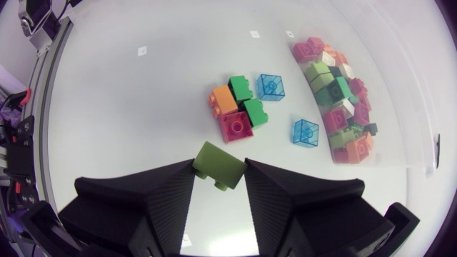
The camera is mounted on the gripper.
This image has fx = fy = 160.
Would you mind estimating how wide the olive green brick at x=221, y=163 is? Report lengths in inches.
0.7 in
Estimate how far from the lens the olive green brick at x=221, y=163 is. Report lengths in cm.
9.9 cm
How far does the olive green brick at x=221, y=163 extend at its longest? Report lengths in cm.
3.1 cm
